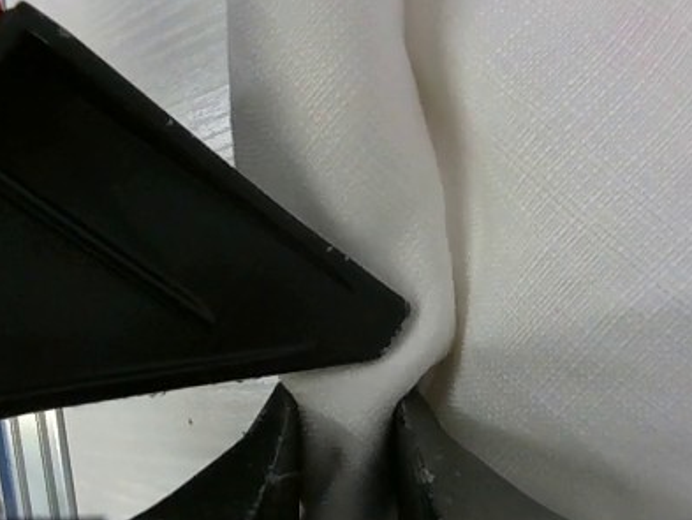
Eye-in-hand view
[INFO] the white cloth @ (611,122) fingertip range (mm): 76
